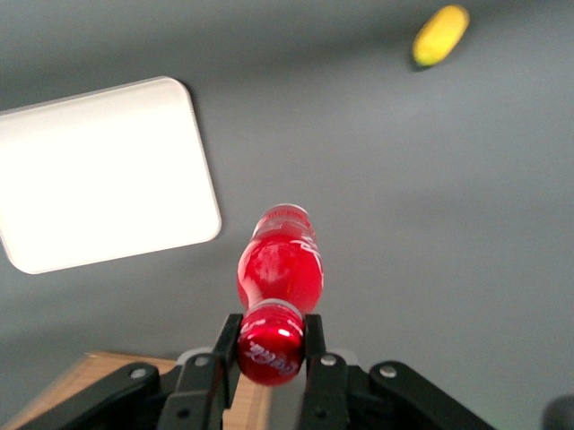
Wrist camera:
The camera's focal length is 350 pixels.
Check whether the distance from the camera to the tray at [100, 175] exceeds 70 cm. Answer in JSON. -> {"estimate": false}
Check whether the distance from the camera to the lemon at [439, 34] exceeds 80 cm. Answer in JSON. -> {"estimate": false}
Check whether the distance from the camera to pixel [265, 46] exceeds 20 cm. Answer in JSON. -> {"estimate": true}
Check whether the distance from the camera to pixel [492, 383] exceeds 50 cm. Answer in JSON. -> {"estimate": true}
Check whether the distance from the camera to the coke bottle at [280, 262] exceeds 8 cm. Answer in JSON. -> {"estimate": true}
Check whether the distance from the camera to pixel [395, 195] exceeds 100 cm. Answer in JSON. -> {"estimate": false}
